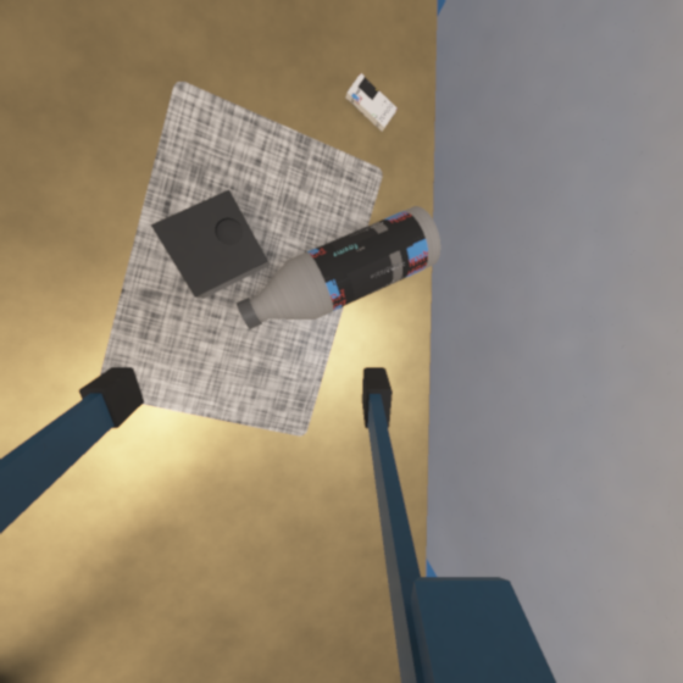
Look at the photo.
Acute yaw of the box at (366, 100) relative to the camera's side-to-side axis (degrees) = 35
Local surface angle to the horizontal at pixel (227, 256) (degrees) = 0
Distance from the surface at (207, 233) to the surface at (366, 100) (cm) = 22.7
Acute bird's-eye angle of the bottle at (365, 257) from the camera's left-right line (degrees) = 24
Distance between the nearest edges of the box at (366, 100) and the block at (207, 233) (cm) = 17.0
